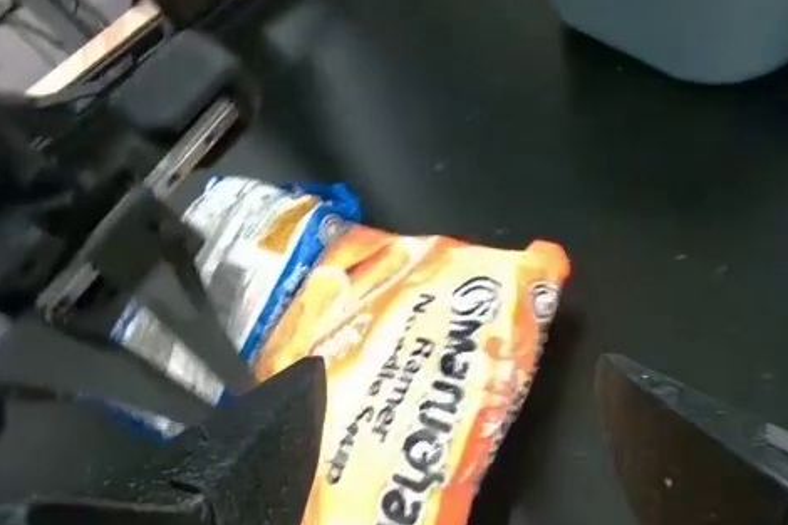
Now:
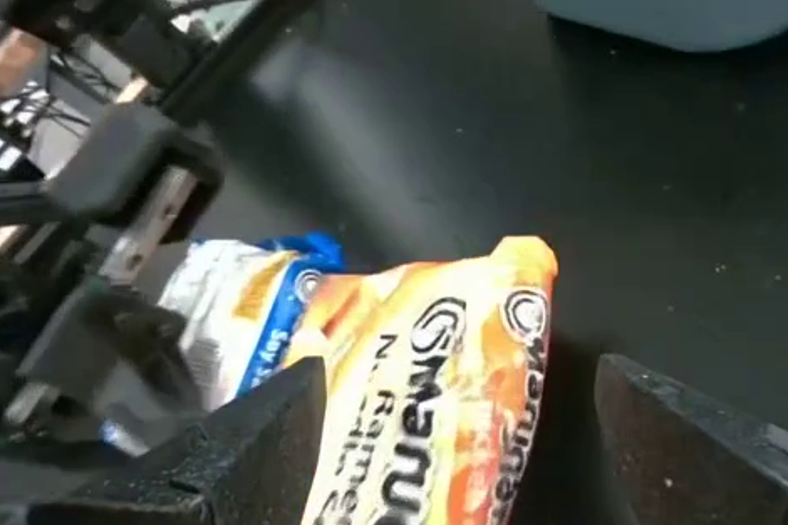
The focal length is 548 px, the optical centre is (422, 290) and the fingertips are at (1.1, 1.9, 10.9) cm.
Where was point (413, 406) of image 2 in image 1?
[451, 354]
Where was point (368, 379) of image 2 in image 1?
[405, 327]
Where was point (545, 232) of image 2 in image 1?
[546, 222]
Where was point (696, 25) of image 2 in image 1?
[697, 60]
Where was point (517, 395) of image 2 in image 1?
[528, 360]
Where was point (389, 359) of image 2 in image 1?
[428, 314]
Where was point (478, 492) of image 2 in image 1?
[491, 425]
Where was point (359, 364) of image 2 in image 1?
[396, 312]
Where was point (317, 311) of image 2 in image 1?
[342, 254]
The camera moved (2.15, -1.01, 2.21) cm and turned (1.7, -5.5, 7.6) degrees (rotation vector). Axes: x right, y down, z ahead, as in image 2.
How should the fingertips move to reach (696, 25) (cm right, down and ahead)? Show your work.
In image 1: (697, 60)
Lens distortion: small
Without the rotation = (697, 60) rotated by (-1.7, 5.5, -7.6) degrees = (728, 28)
Shift in x = 728 − 696 = 32 px
Pixels from centre = 728 − 422 = 306 px
Depth = (focal length × move right − pixels from centre × move ahead) ÷ shift = (548 × 2.15 − 306 × 2.21) ÷ 32 = (1178.2 − 676.26) ÷ 32 = 501.94 ÷ 32 = 15.7 cm
Right of the camera = (x − centre x) × depth ÷ focal length = (696 − 422) × 15.7 ÷ 548 = 7.9 cm
Down from the camera = (y − centre y) × depth ÷ focal length = (25 − 290) × 15.7 ÷ 548 = -7.6 cm
From the fingertips = (right, down, depth) − fingertips = (7.9, -7.6, 15.7) − (1.1, 1.9, 10.9) = (6.8, -9.5, 4.8) cm
Between the fingers? no
